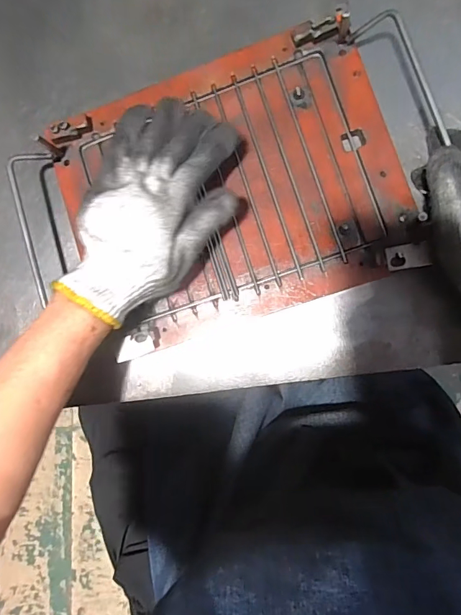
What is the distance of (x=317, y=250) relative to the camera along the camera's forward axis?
37.3 centimetres

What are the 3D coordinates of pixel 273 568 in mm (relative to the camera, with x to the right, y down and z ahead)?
(23, 141, 228)

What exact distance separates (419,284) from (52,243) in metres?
0.35

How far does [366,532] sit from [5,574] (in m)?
1.25

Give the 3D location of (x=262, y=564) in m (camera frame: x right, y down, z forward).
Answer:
(0.018, 0.142, 0.233)

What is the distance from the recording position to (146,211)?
1.035 ft

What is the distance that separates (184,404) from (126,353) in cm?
25.6

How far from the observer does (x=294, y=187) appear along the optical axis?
0.38m

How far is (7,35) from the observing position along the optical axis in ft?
1.46

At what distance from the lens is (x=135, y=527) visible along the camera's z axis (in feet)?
1.63

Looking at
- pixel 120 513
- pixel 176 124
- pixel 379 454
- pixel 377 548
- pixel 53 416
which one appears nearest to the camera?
pixel 377 548

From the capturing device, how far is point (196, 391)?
1.321ft

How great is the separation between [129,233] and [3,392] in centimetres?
13.9

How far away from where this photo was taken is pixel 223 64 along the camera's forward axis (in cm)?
39.7

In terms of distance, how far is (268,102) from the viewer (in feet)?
1.27

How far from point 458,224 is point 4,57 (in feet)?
1.55

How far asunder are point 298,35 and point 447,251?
23.2 centimetres

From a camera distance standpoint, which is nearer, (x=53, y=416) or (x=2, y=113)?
(x=53, y=416)

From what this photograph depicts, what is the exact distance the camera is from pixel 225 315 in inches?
15.14

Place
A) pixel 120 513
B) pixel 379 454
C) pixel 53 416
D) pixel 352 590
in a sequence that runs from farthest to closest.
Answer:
pixel 120 513 > pixel 379 454 > pixel 53 416 > pixel 352 590

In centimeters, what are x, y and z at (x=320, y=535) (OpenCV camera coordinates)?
(5.4, 13.8, 25.6)

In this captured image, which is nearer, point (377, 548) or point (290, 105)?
point (377, 548)

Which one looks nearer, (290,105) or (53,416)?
(53,416)
